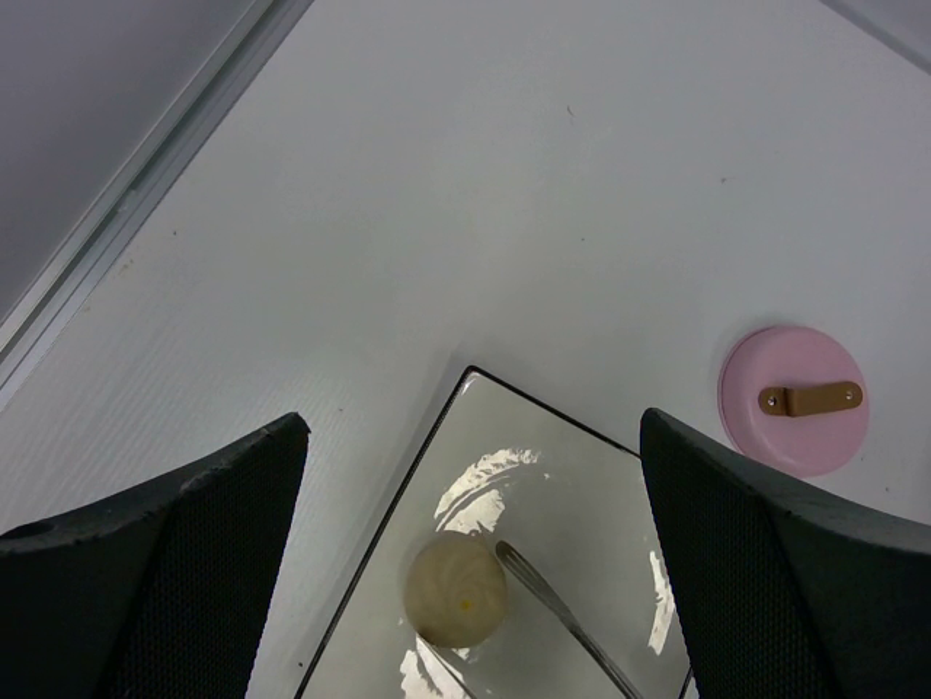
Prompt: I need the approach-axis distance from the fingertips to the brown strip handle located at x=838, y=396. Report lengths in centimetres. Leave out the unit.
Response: 14.3

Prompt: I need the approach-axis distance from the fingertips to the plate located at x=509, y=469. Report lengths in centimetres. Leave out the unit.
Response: 9.0

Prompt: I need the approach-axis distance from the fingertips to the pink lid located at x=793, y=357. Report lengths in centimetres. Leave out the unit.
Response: 16.7

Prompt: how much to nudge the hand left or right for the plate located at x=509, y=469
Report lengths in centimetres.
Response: right 2.4

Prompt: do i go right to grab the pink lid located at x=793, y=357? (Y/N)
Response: Y.

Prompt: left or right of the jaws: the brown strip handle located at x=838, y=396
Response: right

